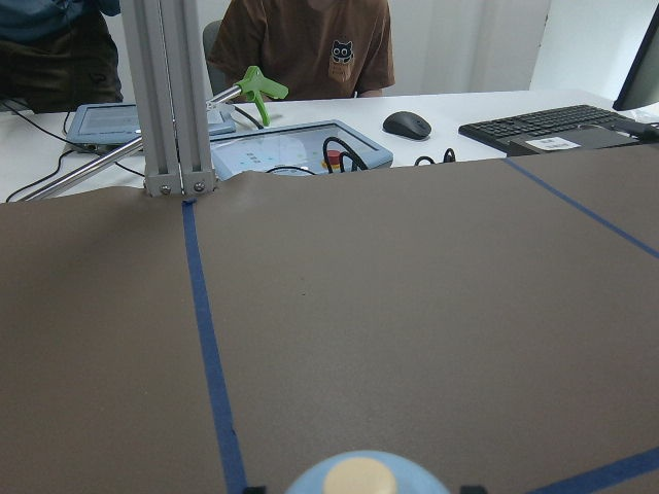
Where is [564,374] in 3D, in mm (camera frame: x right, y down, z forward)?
(148, 79, 301)

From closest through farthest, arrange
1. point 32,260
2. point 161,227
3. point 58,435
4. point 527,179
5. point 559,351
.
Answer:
point 58,435
point 559,351
point 32,260
point 161,227
point 527,179

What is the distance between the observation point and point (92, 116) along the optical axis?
36.69 inches

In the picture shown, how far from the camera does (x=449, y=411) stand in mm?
273

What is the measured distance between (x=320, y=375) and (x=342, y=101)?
101.6 cm

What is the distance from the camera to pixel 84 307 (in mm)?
337

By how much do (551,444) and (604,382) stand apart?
0.226ft

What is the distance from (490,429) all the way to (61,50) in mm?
1356

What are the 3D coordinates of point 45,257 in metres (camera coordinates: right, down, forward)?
(-0.229, 0.007, 0.386)

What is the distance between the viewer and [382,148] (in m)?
0.829

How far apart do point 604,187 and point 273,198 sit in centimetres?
38.1

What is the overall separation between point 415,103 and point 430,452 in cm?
107.8

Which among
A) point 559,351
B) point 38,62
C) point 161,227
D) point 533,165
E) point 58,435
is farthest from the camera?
point 38,62

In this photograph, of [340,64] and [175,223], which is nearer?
[175,223]

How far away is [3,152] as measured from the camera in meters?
0.847

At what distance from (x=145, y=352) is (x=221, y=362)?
5.0cm

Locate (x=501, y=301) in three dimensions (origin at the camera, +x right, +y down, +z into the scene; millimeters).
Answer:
(131, 40, 363)

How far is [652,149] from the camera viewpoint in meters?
0.670

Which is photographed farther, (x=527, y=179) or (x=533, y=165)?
(x=533, y=165)

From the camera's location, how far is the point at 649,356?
12.52 inches

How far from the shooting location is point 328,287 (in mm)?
369

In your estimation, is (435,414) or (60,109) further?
(60,109)

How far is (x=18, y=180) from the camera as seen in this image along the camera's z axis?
755 mm
